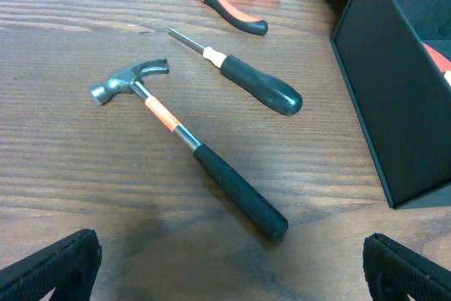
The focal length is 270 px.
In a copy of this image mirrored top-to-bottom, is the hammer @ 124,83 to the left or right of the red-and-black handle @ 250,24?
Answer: left
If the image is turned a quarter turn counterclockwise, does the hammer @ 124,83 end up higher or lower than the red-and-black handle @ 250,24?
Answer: lower
